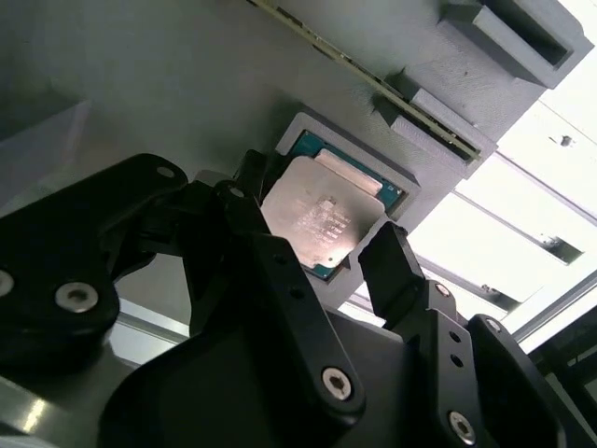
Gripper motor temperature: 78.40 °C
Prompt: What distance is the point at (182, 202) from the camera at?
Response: Approximately 0.106 m.

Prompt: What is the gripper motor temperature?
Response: The gripper motor temperature is 78.40 °C.

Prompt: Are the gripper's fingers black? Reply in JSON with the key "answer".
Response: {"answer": "yes"}

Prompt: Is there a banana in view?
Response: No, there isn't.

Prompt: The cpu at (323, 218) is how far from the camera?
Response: Approximately 0.148 m.

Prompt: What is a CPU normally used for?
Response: It carries out a computer's instructions and calculations.

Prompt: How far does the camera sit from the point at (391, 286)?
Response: Approximately 0.127 m.

